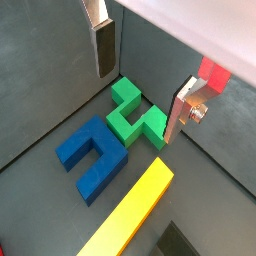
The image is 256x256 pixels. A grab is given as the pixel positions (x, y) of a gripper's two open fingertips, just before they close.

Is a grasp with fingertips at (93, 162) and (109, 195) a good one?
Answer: Yes

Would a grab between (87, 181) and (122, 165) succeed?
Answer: No

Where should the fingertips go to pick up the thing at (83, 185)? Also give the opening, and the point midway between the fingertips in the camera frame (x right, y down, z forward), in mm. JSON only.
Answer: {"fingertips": [[90, 156], [127, 179]], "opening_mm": 84, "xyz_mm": [-32, 57, 308]}

